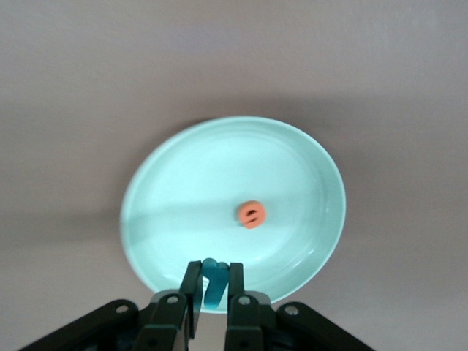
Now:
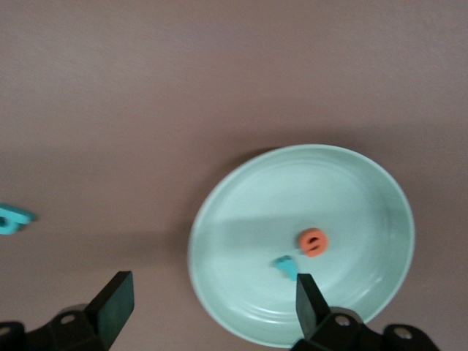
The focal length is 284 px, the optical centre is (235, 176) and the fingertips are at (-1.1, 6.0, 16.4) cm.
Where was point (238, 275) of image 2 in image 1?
[176, 247]
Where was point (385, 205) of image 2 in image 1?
[321, 180]
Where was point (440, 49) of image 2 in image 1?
[383, 25]
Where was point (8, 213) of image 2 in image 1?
out of view
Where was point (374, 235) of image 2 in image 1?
[311, 208]
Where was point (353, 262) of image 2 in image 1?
[290, 233]
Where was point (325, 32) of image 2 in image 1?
out of view
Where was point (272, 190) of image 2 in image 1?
[210, 162]
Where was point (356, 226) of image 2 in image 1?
[294, 199]
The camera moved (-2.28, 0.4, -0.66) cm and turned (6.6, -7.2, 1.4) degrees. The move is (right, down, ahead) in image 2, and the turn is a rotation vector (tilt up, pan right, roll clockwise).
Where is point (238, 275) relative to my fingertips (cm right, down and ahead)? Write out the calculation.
In image 1: (176, 247)
Lens distortion: small
Without the rotation = (176, 247) rotated by (-6.6, 7.2, -1.4) degrees = (213, 282)
Parallax in x = 213 − 238 = -25 px
Pixels from centre = 213 − 235 = -22 px
Depth = (focal length × move right − pixels from centre × move ahead) / parallax = (284 × (-2.28) − (-22) × (-0.66)) / (-25) = (-647.52 − 14.52) / (-25) = -662.04 / (-25) = 26.5 cm
Right of the camera = (x − centre x) × depth / focal length = (238 − 235) × 26.5 / 284 = 0.3 cm
Down from the camera = (y − centre y) × depth / focal length = (275 − 176) × 26.5 / 284 = 9.2 cm
From the fingertips = (right, down, depth) − fingertips = (0.3, 9.2, 26.5) − (-1.1, 6.0, 16.4) = (1.4, 3.2, 10.1) cm
Between the fingers? no
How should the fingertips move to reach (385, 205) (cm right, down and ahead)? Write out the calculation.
In image 1: (321, 180)
Lens distortion: small
Without the rotation = (321, 180) rotated by (-6.6, 7.2, -1.4) degrees = (363, 211)
Parallax in x = 363 − 385 = -22 px
Pixels from centre = 363 − 235 = 128 px
Depth = (focal length × move right − pixels from centre × move ahead) / parallax = (284 × (-2.28) − 128 × (-0.66)) / (-22) = (-647.52 − (-84.48)) / (-22) = -563.04 / (-22) = 25.6 cm
Right of the camera = (x − centre x) × depth / focal length = (385 − 235) × 25.6 / 284 = 13.5 cm
Down from the camera = (y − centre y) × depth / focal length = (205 − 176) × 25.6 / 284 = 2.6 cm
From the fingertips = (right, down, depth) − fingertips = (13.5, 2.6, 25.6) − (-1.1, 6.0, 16.4) = (14.6, -3.4, 9.2) cm
Between the fingers? no
